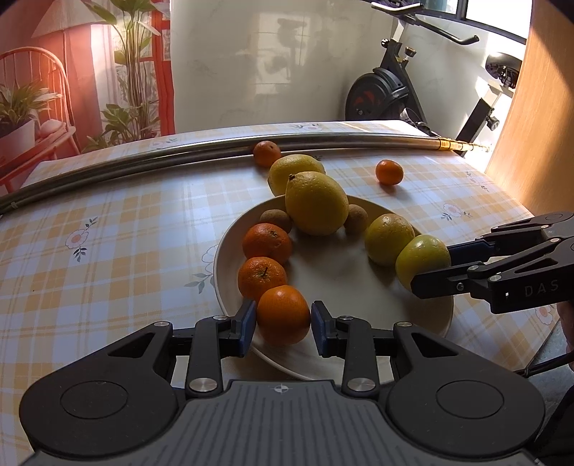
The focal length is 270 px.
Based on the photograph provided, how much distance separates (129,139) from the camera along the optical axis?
887 millimetres

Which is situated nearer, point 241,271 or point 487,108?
point 241,271

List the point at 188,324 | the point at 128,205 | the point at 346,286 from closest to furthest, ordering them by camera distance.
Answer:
1. the point at 188,324
2. the point at 346,286
3. the point at 128,205

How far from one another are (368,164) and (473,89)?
1.096m

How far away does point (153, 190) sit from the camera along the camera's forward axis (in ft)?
1.012

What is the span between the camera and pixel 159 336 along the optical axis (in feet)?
0.272

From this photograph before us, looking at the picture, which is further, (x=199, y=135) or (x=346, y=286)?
(x=199, y=135)

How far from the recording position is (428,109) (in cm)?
116.9

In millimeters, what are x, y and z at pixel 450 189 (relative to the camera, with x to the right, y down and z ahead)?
(276, -88, 373)

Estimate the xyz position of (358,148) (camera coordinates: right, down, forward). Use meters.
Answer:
(0.132, -0.164, 0.433)

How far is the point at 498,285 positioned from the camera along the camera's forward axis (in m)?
0.105

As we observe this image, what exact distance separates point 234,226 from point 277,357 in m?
0.116

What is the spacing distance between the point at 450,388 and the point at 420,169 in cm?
44.4

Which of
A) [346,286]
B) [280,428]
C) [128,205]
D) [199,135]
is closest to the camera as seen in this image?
[280,428]

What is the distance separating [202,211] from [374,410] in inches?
10.55

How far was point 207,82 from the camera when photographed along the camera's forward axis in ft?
3.851

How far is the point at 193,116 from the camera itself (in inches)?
49.90

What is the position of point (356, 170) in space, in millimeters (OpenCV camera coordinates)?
(110, -107, 380)

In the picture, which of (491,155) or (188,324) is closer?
(188,324)

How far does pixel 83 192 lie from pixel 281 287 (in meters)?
0.329

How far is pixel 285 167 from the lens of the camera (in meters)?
0.272

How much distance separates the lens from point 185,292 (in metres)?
0.208

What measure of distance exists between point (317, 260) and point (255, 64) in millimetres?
1376
